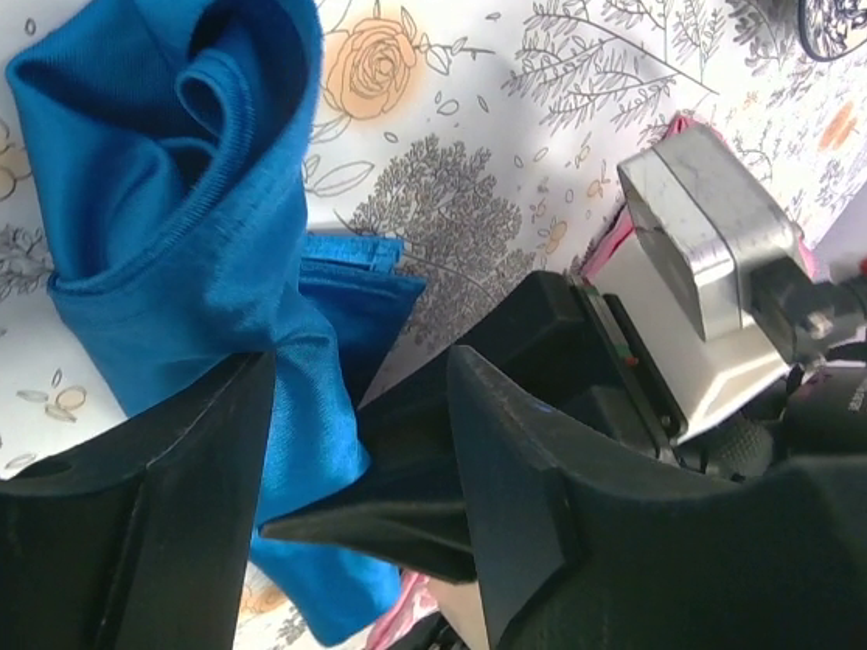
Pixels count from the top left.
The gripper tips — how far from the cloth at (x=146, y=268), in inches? Right now, the cloth at (x=146, y=268) is 2.2 inches from the gripper tips.
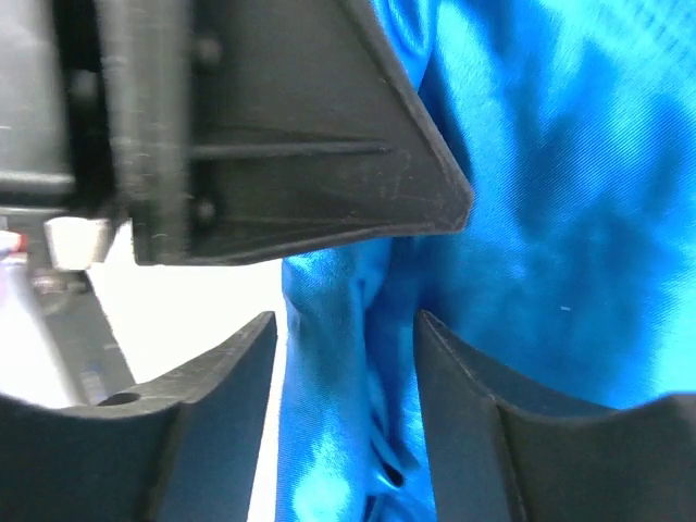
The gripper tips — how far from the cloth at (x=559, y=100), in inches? Right now, the cloth at (x=559, y=100) is 3.7 inches from the gripper tips.
